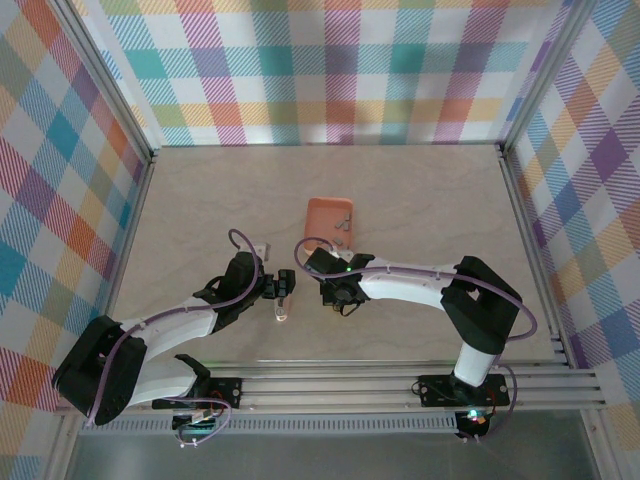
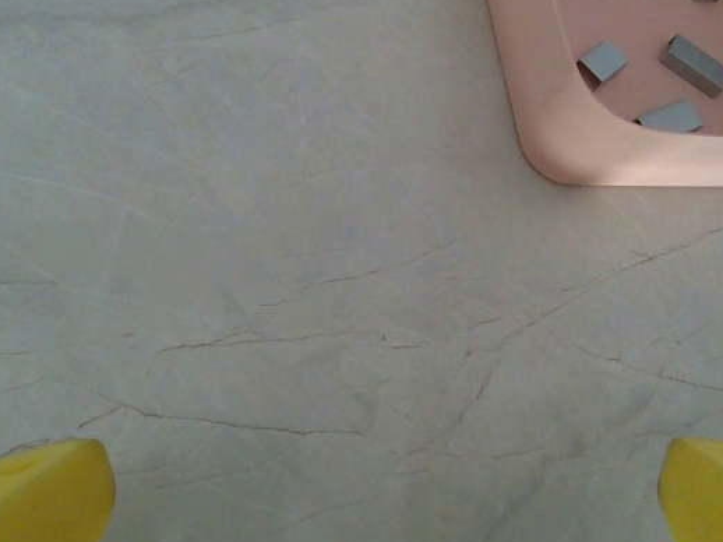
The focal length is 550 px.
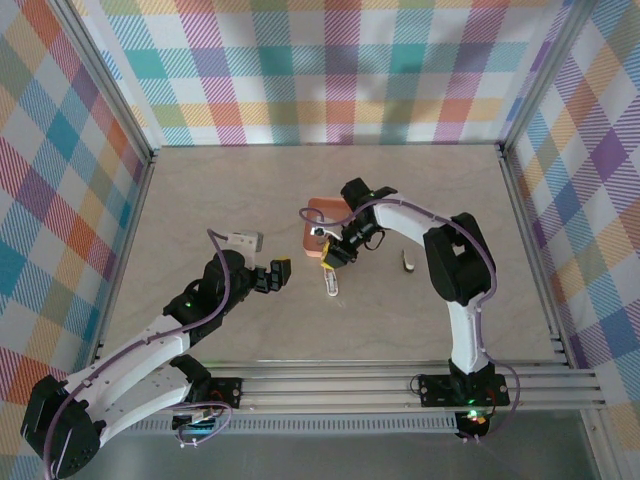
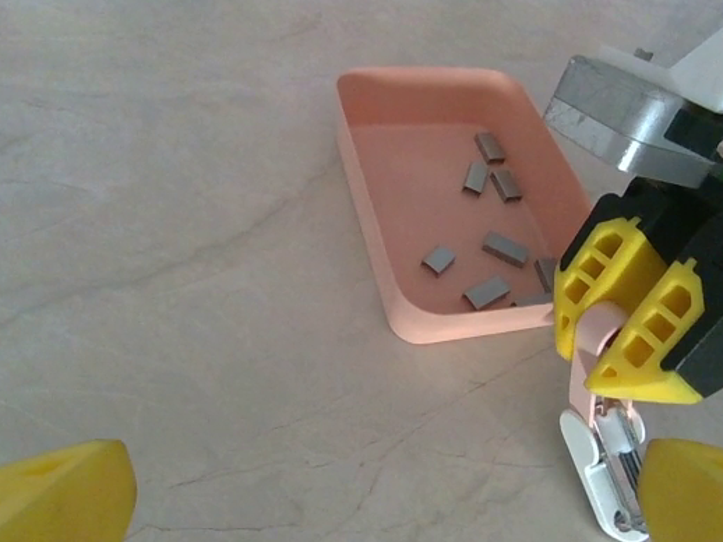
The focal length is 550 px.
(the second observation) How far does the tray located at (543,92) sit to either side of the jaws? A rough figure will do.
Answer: Just about 5 centimetres to the right.
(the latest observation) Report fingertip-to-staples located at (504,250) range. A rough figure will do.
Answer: Around 25 centimetres, I'd say.
